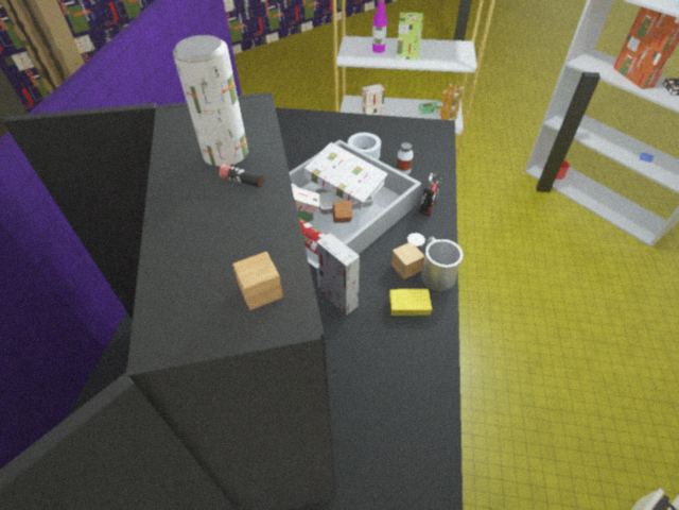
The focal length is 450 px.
Give me the range from the camera to the bottle @ (404, 158). Measure in cm.
131.1
Which is further off, the book @ (345, 175) or the sponge @ (410, 303)?
book
The spot at (314, 283) and the spot at (460, 289): which one is nearer to the camera?
spot at (314, 283)
Give me the depth of the block @ (342, 211). Measure in cm.
111.6
Estimate the distance between the camera and the spot at (381, 172). Measure in cm.
122.5
